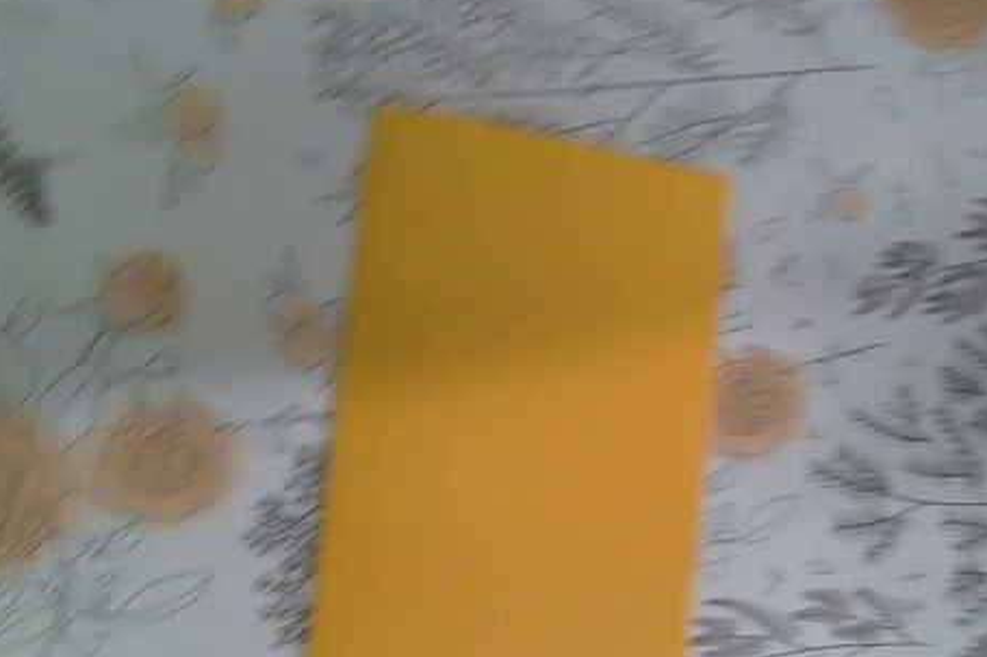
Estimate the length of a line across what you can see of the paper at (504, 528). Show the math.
Actual size: about 9.4 cm
Opposite edges: (325, 510), (694, 548)
Size in pixels = sqrt((694 - 325)^2 + (548 - 510)^2) = 371 px
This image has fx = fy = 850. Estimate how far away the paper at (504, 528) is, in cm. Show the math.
Depth = focal length * actual size / size in pixels = 850 * 9.4 / 371 = 21.5 cm
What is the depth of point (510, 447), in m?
0.213
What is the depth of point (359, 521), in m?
0.204
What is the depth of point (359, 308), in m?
0.206
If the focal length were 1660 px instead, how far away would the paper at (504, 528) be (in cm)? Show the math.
Depth = focal length * actual size / size in pixels = 1660 * 9.4 / 371 = 42.1 cm
